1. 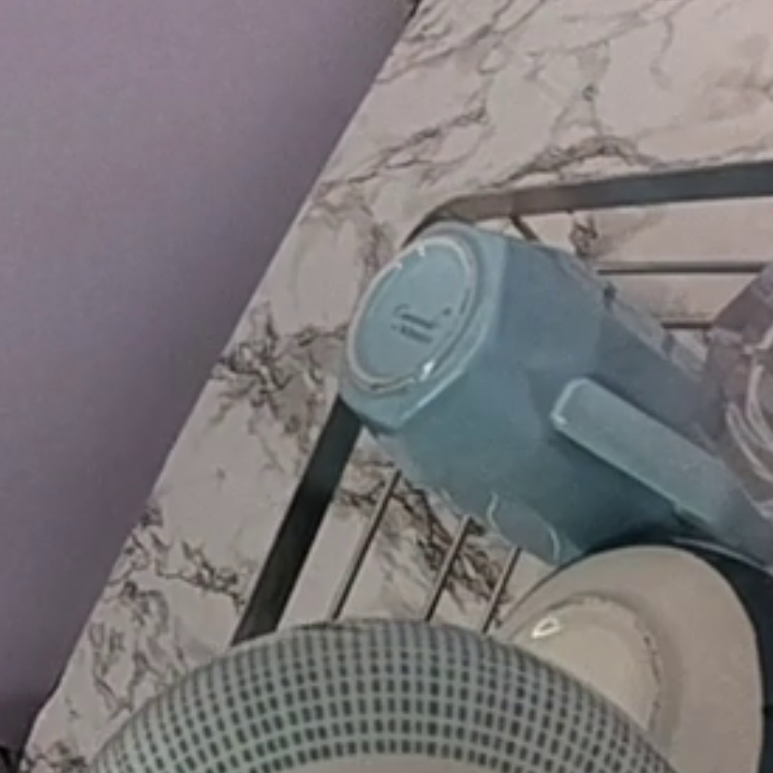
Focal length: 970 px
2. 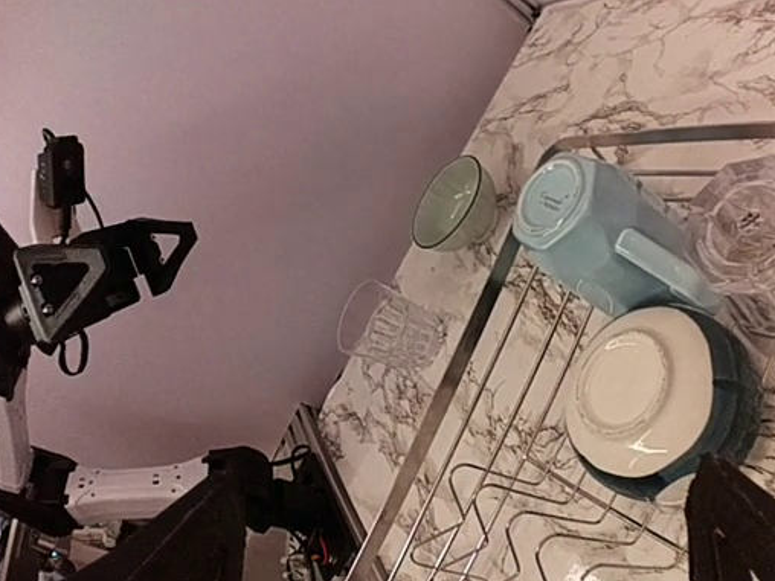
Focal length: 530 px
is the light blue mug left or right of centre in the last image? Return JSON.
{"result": "right"}

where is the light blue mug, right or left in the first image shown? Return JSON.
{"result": "right"}

